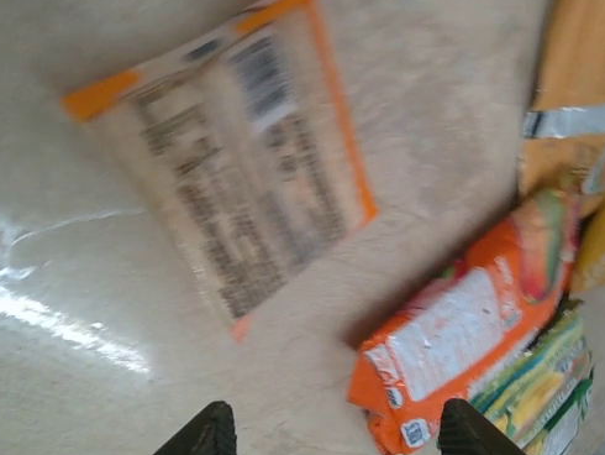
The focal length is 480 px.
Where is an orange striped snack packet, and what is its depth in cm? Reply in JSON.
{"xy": [477, 317], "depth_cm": 24.2}
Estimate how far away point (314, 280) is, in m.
0.20
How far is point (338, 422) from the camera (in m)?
0.26
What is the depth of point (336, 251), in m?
0.20
